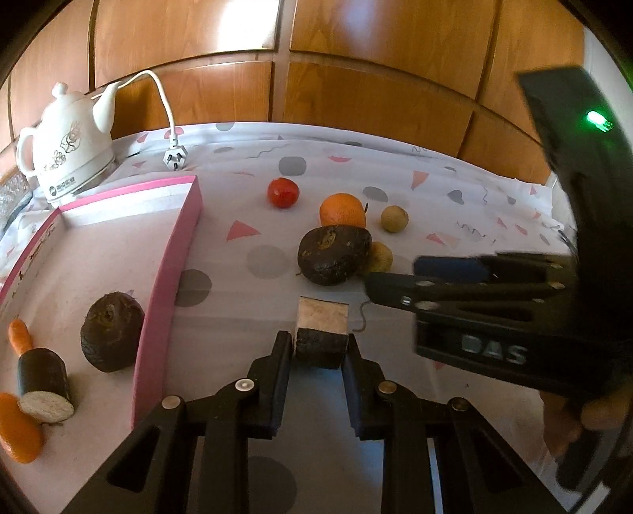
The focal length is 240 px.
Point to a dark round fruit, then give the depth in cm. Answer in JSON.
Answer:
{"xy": [112, 332], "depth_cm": 8.3}

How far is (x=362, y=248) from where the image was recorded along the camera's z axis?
14.5 centimetres

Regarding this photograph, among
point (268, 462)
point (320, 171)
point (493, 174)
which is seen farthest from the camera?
point (493, 174)

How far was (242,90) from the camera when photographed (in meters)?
0.301

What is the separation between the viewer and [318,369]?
11.7 cm

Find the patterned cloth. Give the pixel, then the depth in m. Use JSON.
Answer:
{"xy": [317, 166], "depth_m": 0.257}

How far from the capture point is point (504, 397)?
4.27 inches

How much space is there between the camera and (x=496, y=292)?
7.4 centimetres

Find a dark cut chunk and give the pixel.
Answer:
(46, 380)

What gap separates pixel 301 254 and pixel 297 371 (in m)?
0.072

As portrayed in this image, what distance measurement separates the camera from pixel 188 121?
0.321 meters

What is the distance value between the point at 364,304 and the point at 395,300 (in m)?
0.032

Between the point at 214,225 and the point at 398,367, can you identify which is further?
the point at 214,225

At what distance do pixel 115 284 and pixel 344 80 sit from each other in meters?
0.418

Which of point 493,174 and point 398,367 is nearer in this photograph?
point 398,367

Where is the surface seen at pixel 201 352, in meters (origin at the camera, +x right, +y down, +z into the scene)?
(-0.058, 0.040, 0.111)

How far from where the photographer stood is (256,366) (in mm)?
89

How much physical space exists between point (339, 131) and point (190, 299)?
35.7cm

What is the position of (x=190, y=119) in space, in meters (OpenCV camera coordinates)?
(-0.217, -0.272, 0.319)

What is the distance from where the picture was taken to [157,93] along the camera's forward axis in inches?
10.41
